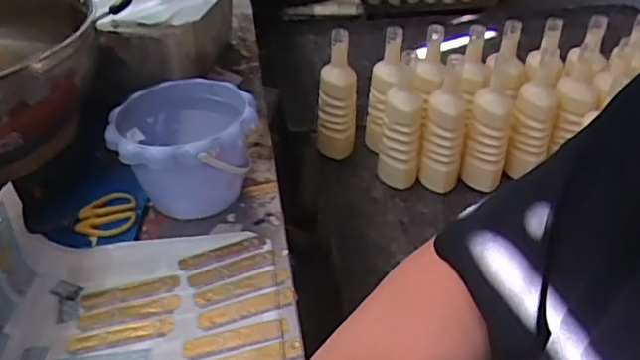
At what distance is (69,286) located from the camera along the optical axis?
21.95 inches

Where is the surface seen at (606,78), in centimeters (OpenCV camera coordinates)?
(53.9, -19.2, 106.0)

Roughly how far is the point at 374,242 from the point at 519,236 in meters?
0.668

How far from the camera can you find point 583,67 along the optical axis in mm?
1029

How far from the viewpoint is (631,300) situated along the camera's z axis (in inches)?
10.07

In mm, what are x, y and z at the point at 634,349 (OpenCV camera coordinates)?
(138, 75, 248)

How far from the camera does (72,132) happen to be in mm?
625

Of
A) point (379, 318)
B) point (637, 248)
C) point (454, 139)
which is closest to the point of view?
point (637, 248)

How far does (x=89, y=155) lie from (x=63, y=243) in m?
0.125

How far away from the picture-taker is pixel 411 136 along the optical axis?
1041 mm

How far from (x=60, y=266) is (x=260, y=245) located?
0.664 ft

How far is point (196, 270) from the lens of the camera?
571 millimetres

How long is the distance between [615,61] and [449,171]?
1.192 ft

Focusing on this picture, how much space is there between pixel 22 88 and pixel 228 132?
19.2 cm

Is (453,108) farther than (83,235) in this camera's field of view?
Yes

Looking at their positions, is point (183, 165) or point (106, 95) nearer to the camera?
point (183, 165)

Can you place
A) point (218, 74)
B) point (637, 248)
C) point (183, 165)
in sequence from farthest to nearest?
1. point (218, 74)
2. point (183, 165)
3. point (637, 248)

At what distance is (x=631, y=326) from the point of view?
252mm

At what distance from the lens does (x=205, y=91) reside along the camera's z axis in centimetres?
66.2

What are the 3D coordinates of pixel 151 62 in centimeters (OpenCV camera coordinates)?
(-22.8, -15.9, 76.3)

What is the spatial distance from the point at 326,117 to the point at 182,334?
2.309 feet

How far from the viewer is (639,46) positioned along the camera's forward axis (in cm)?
108.2
